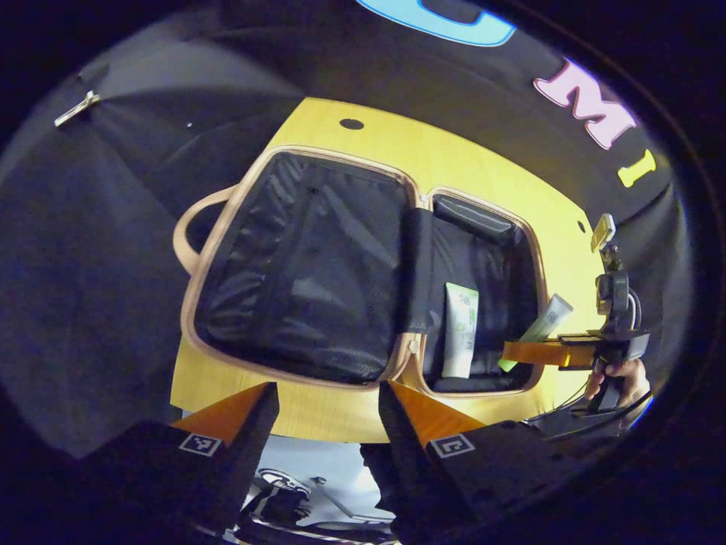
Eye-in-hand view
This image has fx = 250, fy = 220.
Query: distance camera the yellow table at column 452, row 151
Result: about 51.5 centimetres
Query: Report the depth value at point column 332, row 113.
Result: about 44.9 centimetres
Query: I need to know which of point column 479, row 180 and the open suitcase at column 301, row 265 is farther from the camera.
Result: point column 479, row 180
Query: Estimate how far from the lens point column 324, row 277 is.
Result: about 25.5 centimetres
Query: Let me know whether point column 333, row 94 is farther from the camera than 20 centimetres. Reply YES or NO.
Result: YES
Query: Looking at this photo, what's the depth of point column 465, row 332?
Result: about 30.8 centimetres
